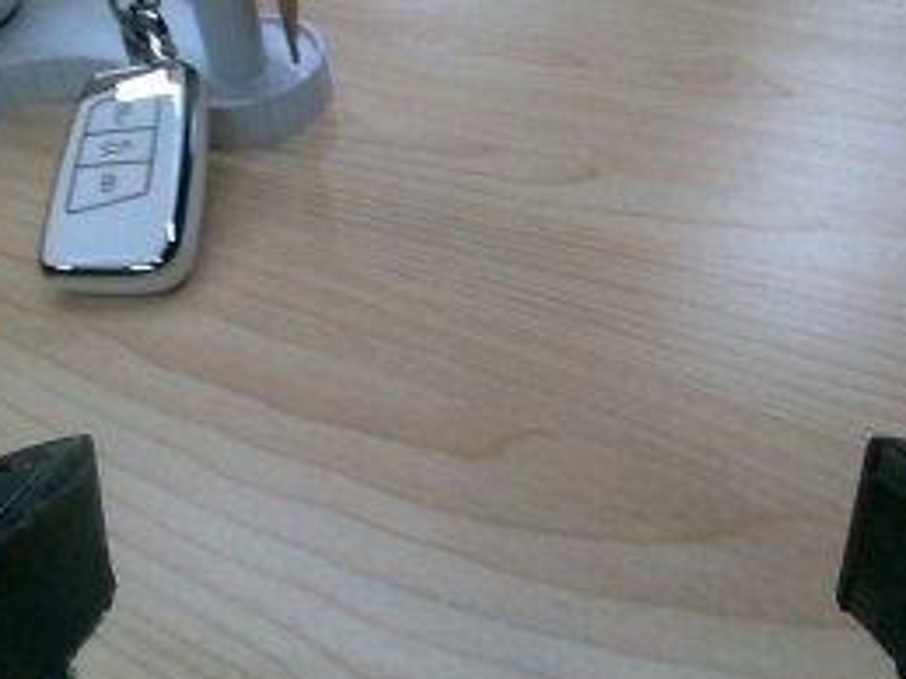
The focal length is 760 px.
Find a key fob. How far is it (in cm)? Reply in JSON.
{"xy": [120, 232], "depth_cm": 19.7}
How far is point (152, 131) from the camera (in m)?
0.20
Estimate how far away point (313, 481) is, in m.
0.17
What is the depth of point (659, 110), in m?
0.24
